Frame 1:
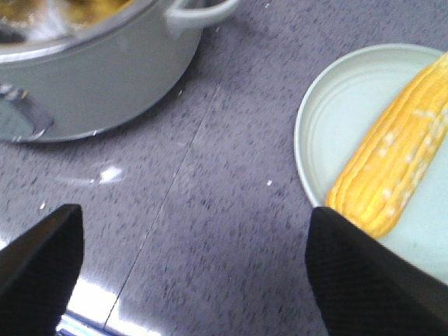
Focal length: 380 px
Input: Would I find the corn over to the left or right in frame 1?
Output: Right
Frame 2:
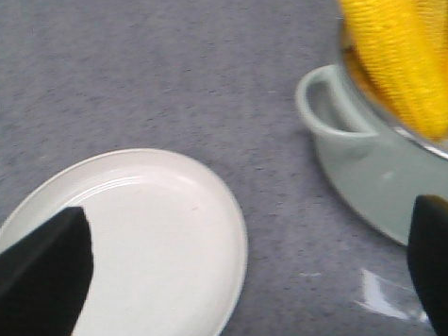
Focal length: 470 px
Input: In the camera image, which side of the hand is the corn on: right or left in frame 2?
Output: Right
